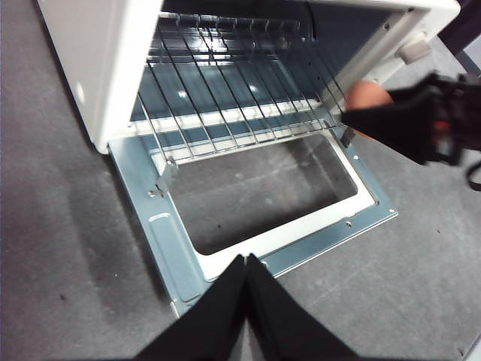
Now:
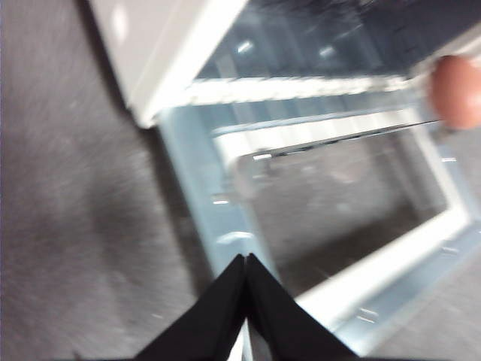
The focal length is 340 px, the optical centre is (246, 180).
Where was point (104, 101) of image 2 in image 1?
[80, 141]
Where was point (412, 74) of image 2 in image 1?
[323, 96]
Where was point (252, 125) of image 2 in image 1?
[184, 145]
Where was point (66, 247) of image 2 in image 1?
[55, 233]
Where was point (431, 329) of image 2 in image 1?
[352, 290]
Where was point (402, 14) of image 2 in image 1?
[307, 53]
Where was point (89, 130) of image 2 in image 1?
[69, 161]
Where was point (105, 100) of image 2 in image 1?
[81, 141]
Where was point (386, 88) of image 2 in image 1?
[302, 109]
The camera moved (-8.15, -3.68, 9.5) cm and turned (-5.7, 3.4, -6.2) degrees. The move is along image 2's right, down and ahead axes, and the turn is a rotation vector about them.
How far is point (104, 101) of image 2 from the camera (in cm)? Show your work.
Same point in image 1: (80, 141)
Lens distortion: small
With the camera's turn undone = (80, 141) rotated by (5.7, -3.4, 6.2) degrees = (58, 85)
Parallax in x = 58 - 104 = -46 px
Pixels from centre = 58 - 246 = -188 px
Depth = (focal length * move right - pixels from centre * move ahead) / parallax = (340 * (-8.15) - (-188) * 9.5) / (-46) = (-2771 - (-1786)) / (-46) = -985 / (-46) = 21.4 cm
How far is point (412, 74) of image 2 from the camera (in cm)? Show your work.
Same point in image 1: (323, 96)
Lens distortion: small
With the camera's turn undone = (323, 96) rotated by (5.7, -3.4, 6.2) degrees = (315, 68)
Parallax in x = 315 - 412 = -97 px
Pixels from centre = 315 - 246 = 69 px
Depth = (focal length * move right - pixels from centre * move ahead) / parallax = (340 * (-8.15) - 69 * 9.5) / (-97) = (-2771 - 655.5) / (-97) = -3426.5 / (-97) = 35.3 cm
